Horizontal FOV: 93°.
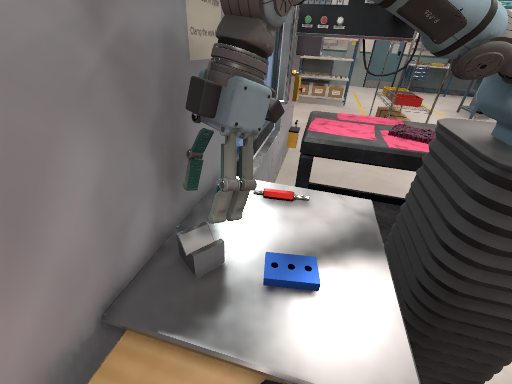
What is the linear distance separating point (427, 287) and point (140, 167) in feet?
2.35

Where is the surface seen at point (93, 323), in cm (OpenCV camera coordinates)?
(-17.3, 14.0, 25.9)

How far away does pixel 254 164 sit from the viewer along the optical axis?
94.8 cm

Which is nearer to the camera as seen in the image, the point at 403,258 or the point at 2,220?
the point at 2,220

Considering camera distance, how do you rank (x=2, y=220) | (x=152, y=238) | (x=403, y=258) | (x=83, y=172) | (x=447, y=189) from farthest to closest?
(x=403, y=258)
(x=447, y=189)
(x=152, y=238)
(x=83, y=172)
(x=2, y=220)

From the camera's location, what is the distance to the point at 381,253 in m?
0.37

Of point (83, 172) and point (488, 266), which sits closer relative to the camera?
point (83, 172)

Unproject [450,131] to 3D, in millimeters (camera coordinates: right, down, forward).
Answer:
(487, -152, 609)

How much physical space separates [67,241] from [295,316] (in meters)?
0.24

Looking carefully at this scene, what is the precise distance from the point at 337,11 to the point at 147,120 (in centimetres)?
114.6

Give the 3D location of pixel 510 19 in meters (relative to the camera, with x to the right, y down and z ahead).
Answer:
(0.439, -0.298, 0.420)

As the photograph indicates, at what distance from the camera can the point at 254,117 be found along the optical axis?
0.26 meters

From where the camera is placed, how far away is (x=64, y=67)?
0.18 m

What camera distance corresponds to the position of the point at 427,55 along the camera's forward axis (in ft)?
27.28

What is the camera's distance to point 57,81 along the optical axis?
0.18m

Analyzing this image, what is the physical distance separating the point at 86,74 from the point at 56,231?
132 millimetres

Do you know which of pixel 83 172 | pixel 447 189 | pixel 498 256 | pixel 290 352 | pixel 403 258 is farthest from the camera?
pixel 403 258

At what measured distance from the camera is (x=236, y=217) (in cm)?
30.2

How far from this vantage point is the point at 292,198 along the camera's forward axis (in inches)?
18.43

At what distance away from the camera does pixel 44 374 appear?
21.4cm

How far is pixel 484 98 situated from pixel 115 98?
0.72m

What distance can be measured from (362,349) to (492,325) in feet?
1.94

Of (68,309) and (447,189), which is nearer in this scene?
(68,309)
